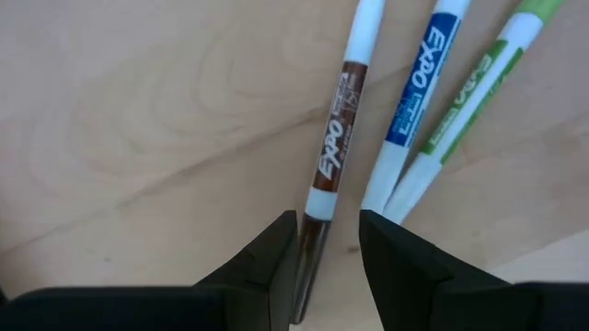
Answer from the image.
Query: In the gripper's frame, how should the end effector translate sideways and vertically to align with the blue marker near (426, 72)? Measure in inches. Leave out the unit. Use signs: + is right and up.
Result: (1.3, 2.0)
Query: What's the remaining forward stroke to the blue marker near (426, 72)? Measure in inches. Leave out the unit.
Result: 0.4
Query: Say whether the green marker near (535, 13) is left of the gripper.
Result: No
